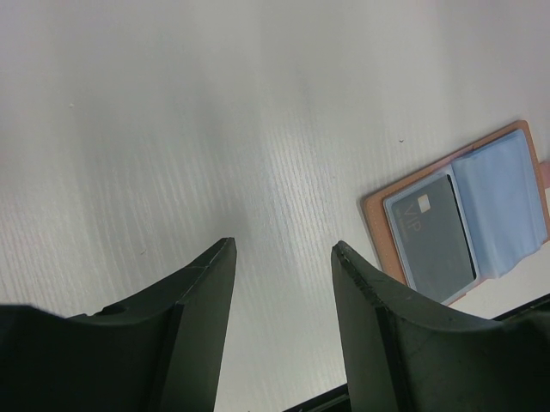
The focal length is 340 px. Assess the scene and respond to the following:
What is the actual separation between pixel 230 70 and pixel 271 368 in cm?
18.1

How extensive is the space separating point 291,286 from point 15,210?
0.152 metres

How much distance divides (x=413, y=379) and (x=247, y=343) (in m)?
0.161

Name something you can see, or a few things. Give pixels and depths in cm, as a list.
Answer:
- card holder [503, 205]: 25.0 cm

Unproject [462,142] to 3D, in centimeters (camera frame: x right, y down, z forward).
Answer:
(13.4, -4.7, 24.4)

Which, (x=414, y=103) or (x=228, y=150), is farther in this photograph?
(x=414, y=103)

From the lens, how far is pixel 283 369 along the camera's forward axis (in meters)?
0.214

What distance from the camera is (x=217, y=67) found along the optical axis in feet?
0.604

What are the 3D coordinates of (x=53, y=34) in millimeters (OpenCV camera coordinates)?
(-108, -82, 159)

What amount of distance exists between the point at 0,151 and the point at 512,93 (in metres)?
0.332

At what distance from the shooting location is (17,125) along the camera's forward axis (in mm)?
157

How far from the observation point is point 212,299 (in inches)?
4.17

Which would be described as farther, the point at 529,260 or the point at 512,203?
the point at 529,260

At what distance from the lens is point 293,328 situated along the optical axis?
0.214 m

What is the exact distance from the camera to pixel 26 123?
0.519 feet

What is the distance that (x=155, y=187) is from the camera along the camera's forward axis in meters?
0.179

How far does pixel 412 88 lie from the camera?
0.741 feet

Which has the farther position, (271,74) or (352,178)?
(352,178)
